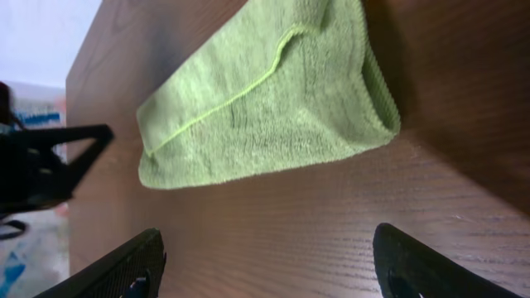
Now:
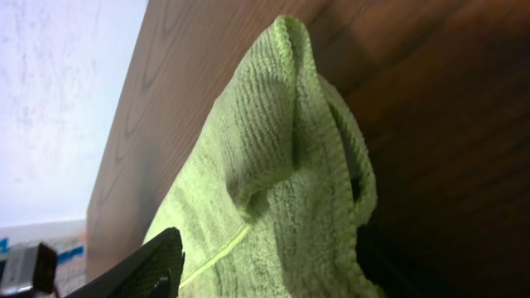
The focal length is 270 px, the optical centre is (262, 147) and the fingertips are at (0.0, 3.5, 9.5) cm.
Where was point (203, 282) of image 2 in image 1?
[216, 122]
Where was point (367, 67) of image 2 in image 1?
out of view
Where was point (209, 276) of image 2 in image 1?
[224, 116]
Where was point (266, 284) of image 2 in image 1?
[269, 117]
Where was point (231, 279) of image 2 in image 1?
[242, 118]
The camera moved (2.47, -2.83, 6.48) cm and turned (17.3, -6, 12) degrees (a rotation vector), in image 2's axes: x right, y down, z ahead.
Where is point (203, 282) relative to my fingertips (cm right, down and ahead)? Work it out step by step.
Match in image 1: (216, 122)
Lens distortion: small
Corrected for the turn = (216, 122) rotated by (-17.3, 6, -12) degrees = (248, 211)
Disparity in y = 211 - 282 = -71 px
Pixels from centre = 211 - 147 = 64 px
Depth = (focal length * move down - pixels from centre * move ahead) / disparity = (270 * (-2.83) - 64 * 6.48) / (-71) = (-764.1 - 414.72) / (-71) = -1178.82 / (-71) = 16.6 cm
Right of the camera = (x - centre x) * depth / focal length = (203 - 262) * 16.6 / 270 = -3.6 cm
Down from the camera = (y - centre y) * depth / focal length = (282 - 147) * 16.6 / 270 = 8.3 cm
From the fingertips = (right, down, depth) - fingertips = (-3.6, 8.3, 16.6) - (0.0, 3.5, 9.5) = (-3.6, 4.8, 7.1) cm
Between the fingers? no
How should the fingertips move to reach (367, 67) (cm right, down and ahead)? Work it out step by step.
Match in image 1: out of view, so can't triangulate
Depth by eye: about 9.8 cm
Right of the camera = (x - centre x) * depth / focal length = (367 - 262) * 9.8 / 270 = 3.8 cm
Down from the camera = (y - centre y) * depth / focal length = (67 - 147) * 9.8 / 270 = -2.9 cm
From the fingertips = (right, down, depth) - fingertips = (3.8, -2.9, 9.8) - (0.0, 3.5, 9.5) = (3.8, -6.4, 0.3) cm
Between the fingers? no
